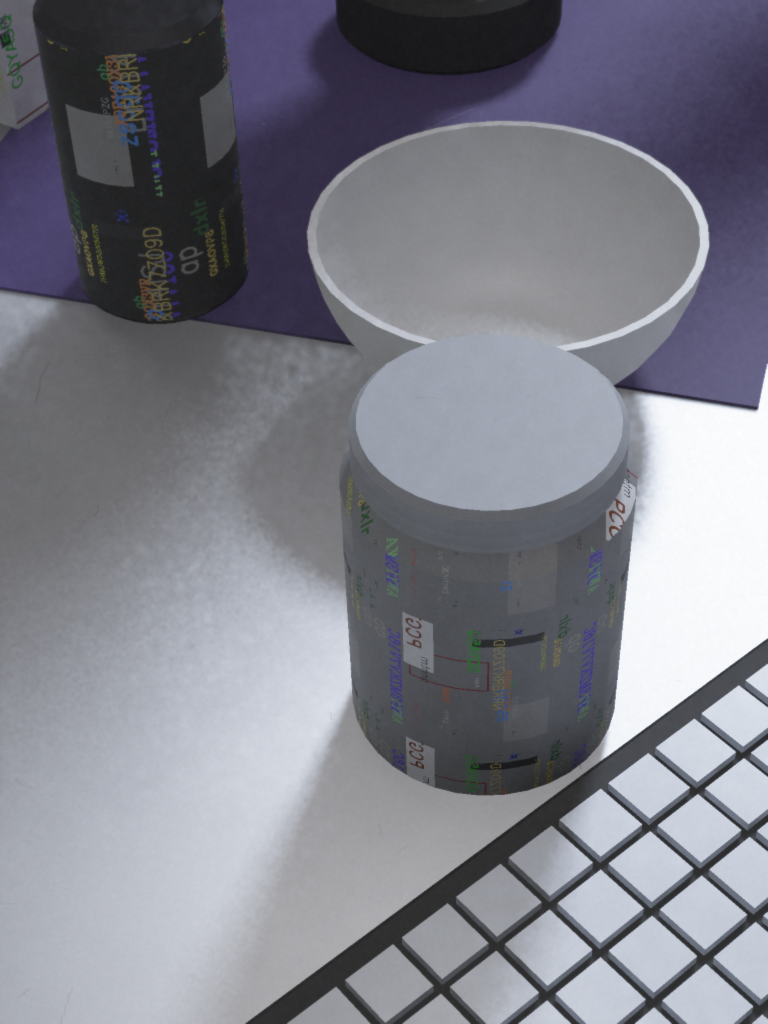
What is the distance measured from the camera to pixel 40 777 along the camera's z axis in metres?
0.522

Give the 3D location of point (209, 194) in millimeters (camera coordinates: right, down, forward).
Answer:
(-63, -115, 640)

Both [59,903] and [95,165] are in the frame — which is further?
[95,165]

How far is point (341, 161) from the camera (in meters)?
0.750

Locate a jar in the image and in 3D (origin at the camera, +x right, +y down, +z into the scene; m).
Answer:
[486,560], at (0.026, 0.012, 0.444)

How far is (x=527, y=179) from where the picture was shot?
673mm

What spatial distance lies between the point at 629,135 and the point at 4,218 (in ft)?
0.876

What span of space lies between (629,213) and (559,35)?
19.9cm

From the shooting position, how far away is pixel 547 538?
44.1 cm

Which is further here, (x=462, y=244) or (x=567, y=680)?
(x=462, y=244)

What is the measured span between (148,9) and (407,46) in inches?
8.34

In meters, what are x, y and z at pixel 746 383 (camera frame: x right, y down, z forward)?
(0.131, -0.047, 0.640)

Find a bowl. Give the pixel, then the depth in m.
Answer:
(509, 243), 0.678 m

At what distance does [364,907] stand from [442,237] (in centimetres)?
28.6

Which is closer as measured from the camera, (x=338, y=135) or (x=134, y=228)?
(x=134, y=228)

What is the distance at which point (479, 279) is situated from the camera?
677mm

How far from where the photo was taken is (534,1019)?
44.3 cm

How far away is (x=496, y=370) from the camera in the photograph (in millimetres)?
472

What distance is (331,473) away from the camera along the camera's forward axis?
61.4 centimetres
